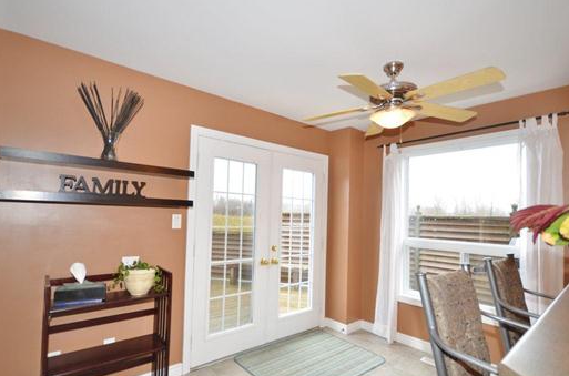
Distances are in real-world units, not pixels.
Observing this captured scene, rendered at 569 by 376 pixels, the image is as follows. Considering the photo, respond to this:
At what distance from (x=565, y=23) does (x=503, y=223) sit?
174cm

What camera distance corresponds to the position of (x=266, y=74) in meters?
2.49

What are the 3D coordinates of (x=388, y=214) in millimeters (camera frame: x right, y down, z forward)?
(1217, 320, 3520)

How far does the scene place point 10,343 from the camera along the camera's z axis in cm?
181

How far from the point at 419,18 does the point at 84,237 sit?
2.64 m

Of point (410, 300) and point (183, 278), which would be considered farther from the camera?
point (410, 300)

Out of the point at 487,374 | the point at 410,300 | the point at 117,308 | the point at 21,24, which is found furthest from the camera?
the point at 410,300

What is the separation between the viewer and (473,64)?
2270mm

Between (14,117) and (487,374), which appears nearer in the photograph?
(487,374)

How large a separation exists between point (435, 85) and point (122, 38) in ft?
6.50

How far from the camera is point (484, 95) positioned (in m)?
2.86

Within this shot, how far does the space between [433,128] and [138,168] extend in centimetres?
304

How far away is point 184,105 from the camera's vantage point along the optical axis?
2706 millimetres

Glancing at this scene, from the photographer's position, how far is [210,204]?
278 cm

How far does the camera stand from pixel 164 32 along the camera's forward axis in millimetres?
1933

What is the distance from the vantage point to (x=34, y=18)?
1.79m

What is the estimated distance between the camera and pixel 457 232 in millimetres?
3172

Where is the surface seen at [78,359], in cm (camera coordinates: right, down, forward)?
(-140, 116, 191)

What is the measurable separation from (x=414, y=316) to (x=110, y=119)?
357 cm

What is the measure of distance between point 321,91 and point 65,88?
6.68ft

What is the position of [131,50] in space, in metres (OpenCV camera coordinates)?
(-1.11, -0.99, 2.14)

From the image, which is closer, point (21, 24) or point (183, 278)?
point (21, 24)

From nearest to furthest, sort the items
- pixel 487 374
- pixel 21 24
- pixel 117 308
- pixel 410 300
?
pixel 487 374 < pixel 21 24 < pixel 117 308 < pixel 410 300
